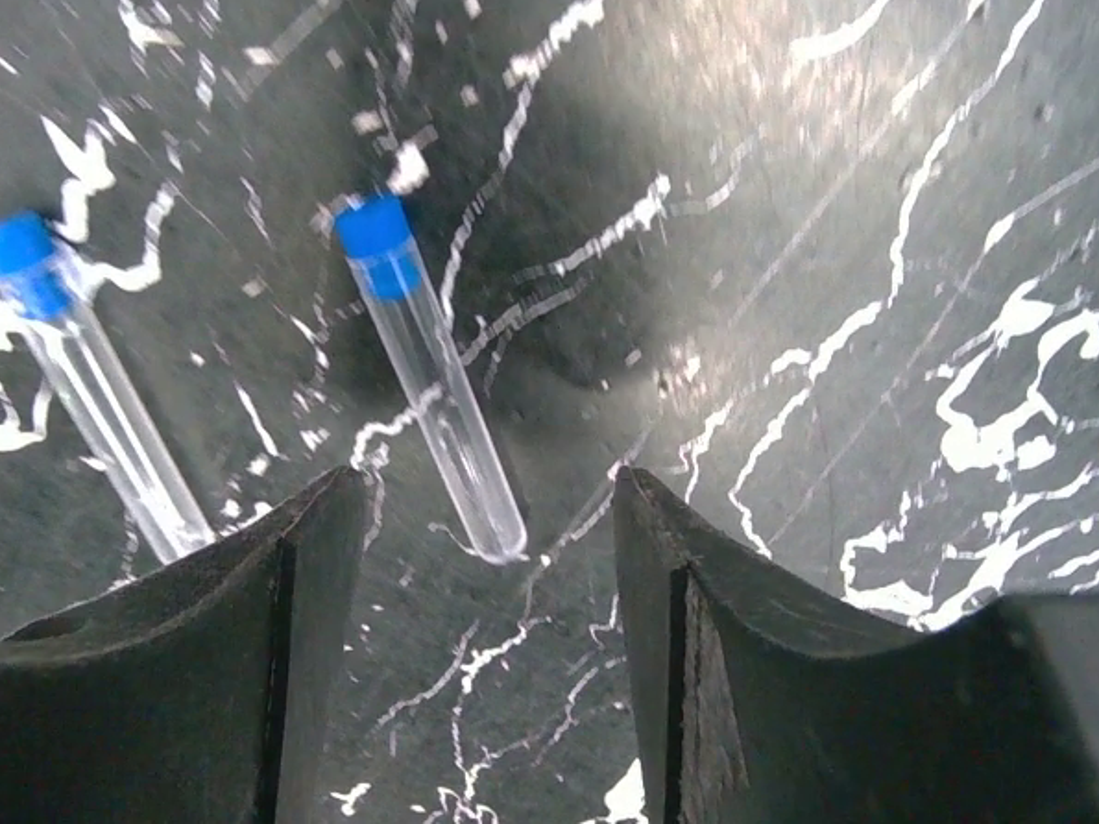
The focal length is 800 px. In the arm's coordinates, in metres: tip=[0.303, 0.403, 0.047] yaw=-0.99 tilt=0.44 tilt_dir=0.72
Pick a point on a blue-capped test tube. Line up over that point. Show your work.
Blue-capped test tube: pixel (375, 231)
Going straight down, the gripper lands at: (495, 417)
Gap right in the picture: about -0.021 m
Gap up in the picture: about 0.043 m
Picture right, in the arm's axes = (cos(yaw), sin(yaw)) = (cos(-0.99), sin(-0.99)) = (0.549, -0.836)
Picture up, in the arm's axes = (-sin(yaw), cos(yaw)) = (0.836, 0.549)
Move = gap right * picture right + gap up * picture up = -0.021 * (0.549, -0.836) + 0.043 * (0.836, 0.549) = (0.024, 0.041) m
Target = tip + move = (0.303, 0.403) + (0.024, 0.041) = (0.327, 0.444) m
Distance to move = sqrt(0.024^2 + 0.041^2) = 0.048 m
Already lined up (within 0.02 m)? 0.048 >= 0.02, so no
